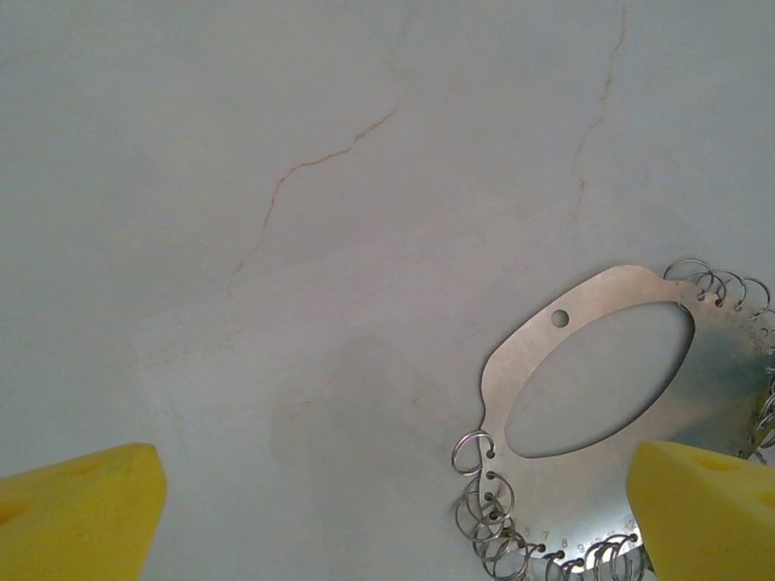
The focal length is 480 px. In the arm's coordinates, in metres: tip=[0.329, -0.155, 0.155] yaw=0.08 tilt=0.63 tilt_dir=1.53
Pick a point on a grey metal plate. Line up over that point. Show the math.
Grey metal plate: pixel (572, 495)
Going straight down, the gripper lands at: (372, 414)
Offset right in the picture ≈ 0.096 m
Offset up in the picture ≈ -0.041 m
Picture right, in the arm's axes = (cos(yaw), sin(yaw)) = (cos(0.08), sin(0.08)) = (0.997, 0.080)
Picture up, in the arm's axes = (-sin(yaw), cos(yaw)) = (-0.080, 0.997)
Move = offset right × picture right + offset up × picture up = 0.096 × (0.997, 0.080) + (-0.041) × (-0.080, 0.997) = (0.099, -0.033) m
New position = tip + move = (0.329, -0.155) + (0.099, -0.033) = (0.428, -0.188) m
Distance to move = √(0.099² + (-0.033)²) = 0.104 m
Lined up already (within 0.02 m)? 0.104 ≥ 0.02, so no
